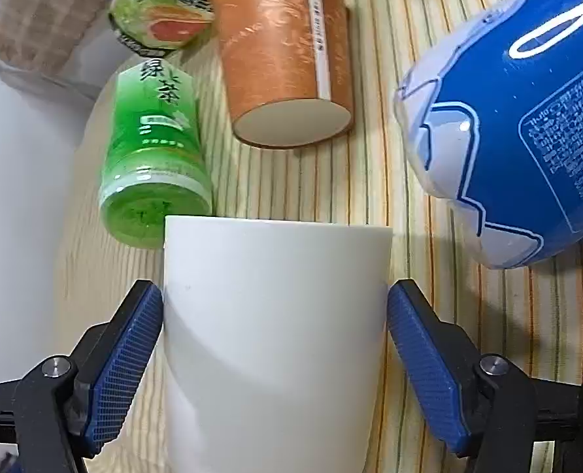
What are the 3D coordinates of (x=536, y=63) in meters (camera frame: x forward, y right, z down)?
(0.063, 0.049, -0.032)

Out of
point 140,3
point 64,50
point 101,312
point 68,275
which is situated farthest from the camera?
point 64,50

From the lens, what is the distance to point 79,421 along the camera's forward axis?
0.065 meters

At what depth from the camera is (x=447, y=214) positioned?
137 mm

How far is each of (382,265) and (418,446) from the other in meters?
0.074

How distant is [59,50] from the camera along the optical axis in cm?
42.9

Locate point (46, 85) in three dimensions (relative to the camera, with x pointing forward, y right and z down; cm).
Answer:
(48.8, -36.8, -21.4)

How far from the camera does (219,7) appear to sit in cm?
15.8

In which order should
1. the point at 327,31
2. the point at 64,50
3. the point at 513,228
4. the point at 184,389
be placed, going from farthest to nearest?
the point at 64,50 → the point at 327,31 → the point at 184,389 → the point at 513,228

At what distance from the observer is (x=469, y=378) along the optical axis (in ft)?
0.244

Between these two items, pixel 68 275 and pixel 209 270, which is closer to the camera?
pixel 209 270

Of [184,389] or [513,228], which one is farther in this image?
[184,389]

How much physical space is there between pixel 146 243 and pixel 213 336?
147 mm

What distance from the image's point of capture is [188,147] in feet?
0.704

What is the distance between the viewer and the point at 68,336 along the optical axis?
371mm

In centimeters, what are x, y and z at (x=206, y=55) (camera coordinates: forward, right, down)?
(27.9, -6.5, -13.6)

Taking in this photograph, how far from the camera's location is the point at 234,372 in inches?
3.71

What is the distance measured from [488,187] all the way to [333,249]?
38mm

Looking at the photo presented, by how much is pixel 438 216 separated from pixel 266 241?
0.252ft

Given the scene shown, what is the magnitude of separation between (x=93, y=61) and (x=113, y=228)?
38.3cm

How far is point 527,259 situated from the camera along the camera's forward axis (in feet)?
0.271

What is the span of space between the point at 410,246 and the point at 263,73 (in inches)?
3.35
